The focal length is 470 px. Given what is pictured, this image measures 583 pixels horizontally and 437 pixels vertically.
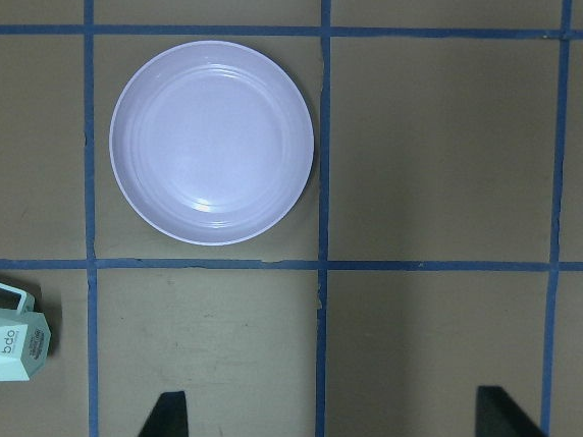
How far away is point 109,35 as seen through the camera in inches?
19.22

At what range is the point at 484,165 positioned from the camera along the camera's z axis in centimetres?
49.2

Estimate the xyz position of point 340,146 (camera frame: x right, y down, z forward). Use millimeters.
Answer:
(51, -75, 492)

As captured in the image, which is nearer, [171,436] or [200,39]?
[171,436]

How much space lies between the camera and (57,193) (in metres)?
0.494

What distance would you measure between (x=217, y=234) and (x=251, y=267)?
0.168 ft

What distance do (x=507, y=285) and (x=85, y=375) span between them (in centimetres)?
45.8

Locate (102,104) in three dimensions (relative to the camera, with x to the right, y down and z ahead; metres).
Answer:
(-0.195, -0.118, 0.491)

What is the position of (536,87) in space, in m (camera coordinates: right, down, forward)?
(0.252, -0.135, 0.489)

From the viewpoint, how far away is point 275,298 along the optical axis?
1.632 ft

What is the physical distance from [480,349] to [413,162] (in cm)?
21.2

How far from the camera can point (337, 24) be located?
488mm

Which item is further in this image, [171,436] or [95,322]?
[95,322]

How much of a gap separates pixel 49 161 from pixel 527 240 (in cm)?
50.6

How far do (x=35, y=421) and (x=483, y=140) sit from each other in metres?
0.562

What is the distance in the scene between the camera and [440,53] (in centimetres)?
48.8

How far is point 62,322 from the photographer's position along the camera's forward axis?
0.499 meters

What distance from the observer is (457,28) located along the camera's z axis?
488 millimetres

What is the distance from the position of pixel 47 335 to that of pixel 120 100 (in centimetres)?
25.2

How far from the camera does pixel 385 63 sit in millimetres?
489
